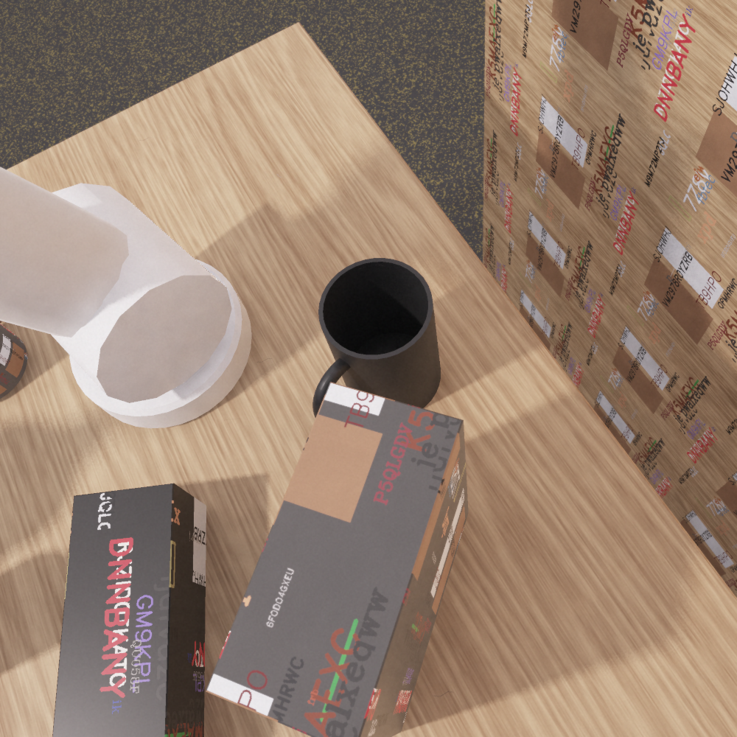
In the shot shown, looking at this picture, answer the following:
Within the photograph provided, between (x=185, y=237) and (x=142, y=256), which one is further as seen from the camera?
(x=185, y=237)

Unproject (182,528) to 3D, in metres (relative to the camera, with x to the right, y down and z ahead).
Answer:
(-0.125, 0.108, 0.484)

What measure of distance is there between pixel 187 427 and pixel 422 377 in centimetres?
19.6

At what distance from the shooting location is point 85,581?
0.460 metres

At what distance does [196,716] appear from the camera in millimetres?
464

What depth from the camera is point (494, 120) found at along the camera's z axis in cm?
99.8

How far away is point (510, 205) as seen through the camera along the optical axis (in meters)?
1.104

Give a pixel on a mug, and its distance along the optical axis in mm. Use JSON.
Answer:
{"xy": [380, 324], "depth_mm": 557}

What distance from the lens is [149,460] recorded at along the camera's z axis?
55.9 cm

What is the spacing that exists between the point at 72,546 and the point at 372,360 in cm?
23.2

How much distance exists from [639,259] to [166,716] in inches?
26.83

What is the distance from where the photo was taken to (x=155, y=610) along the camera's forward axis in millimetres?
446

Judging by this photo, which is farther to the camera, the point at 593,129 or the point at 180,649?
the point at 593,129

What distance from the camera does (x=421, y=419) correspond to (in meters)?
0.338

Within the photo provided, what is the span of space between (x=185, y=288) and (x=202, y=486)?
160mm

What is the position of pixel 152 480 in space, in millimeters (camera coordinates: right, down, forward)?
(-166, 86, 552)

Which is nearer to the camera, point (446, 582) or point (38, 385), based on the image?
point (446, 582)

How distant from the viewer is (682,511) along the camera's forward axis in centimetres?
110.1
